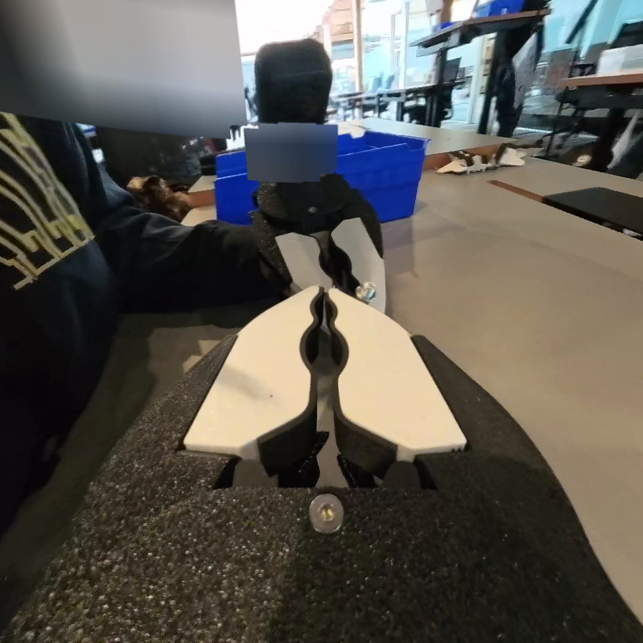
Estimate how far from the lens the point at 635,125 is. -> 1.75 m
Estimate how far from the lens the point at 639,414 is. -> 0.17 m
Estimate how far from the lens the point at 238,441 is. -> 0.06 m
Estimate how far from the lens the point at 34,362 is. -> 0.18 m
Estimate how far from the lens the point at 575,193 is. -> 0.43 m
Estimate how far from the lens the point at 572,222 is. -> 0.36 m
